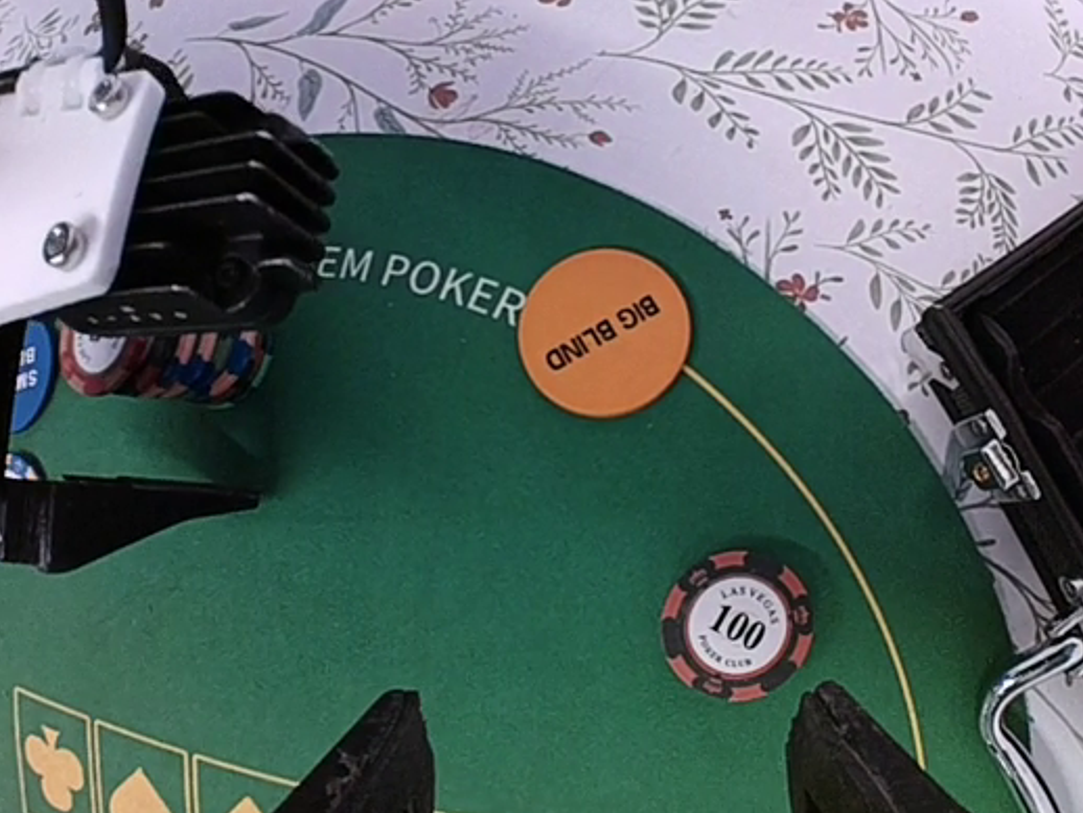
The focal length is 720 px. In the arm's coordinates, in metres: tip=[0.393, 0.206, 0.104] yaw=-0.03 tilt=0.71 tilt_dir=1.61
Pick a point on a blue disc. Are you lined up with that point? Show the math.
Blue disc: at (38, 362)
Where the gripper would land, going straight down: (631, 643)
Error right in the picture: about -0.220 m
Error up in the picture: about 0.085 m
Picture right, in the arm's axes = (cos(yaw), sin(yaw)) = (cos(-0.03), sin(-0.03)) = (1.000, -0.030)
Picture up, in the arm's axes = (-sin(yaw), cos(yaw)) = (0.030, 1.000)
Move = error right * picture right + error up * picture up = -0.220 * (1.000, -0.030) + 0.085 * (0.030, 1.000) = (-0.217, 0.092) m
Target = tip + move = (0.393, 0.206) + (-0.217, 0.092) = (0.176, 0.298) m
Length of the move = sqrt((-0.217)^2 + 0.092^2) = 0.236 m
Lined up (within 0.02 m)? 0.236 >= 0.02, so no
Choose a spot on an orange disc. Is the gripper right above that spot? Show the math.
Orange disc: at (605, 322)
Where the gripper would land, going straight down: (631, 643)
Error right in the picture: about -0.005 m
Error up in the picture: about 0.089 m
Picture right, in the arm's axes = (cos(yaw), sin(yaw)) = (cos(-0.03), sin(-0.03)) = (1.000, -0.030)
Picture up, in the arm's axes = (-sin(yaw), cos(yaw)) = (0.030, 1.000)
Move = error right * picture right + error up * picture up = -0.005 * (1.000, -0.030) + 0.089 * (0.030, 1.000) = (-0.002, 0.089) m
Target = tip + move = (0.393, 0.206) + (-0.002, 0.089) = (0.391, 0.295) m
Length of the move = sqrt((-0.002)^2 + 0.089^2) = 0.089 m
Lined up (within 0.02 m)? 0.089 >= 0.02, so no
